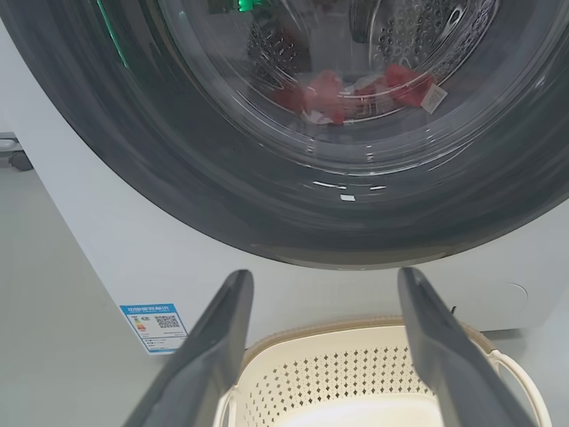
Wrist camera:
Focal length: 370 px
### Depth reading at the surface at x=44, y=143? Measure in centimeters. Roughly is fine. Number only.
31

### What's the camera's distance to the surface at x=497, y=34? Measure in centimeters. Roughly is fine. Number only.
29

### Where along the depth axis is the surface at x=323, y=344, counting from the camera? Measure in centimeters. Roughly is fine. Number only.
39

### What's the camera's distance to the surface at x=207, y=232? Measure in centimeters. Roughly is fine. Number only.
33

### The surface at x=548, y=223 or the surface at x=192, y=213, which one's closer?
surface at x=192, y=213

### dist the surface at x=323, y=344 to the surface at x=192, y=213? Measure in centimeters. Roughly is fine. Number only.
20

### How far apart are the surface at x=396, y=120 and the surface at x=207, y=232 in real space, point to point? Measure in centimeters. Roughly is fine. Number only.
20

### Work out how far the surface at x=396, y=120 is from the camera's viewpoint. Measure in centimeters. Roughly is fine. Number only.
34

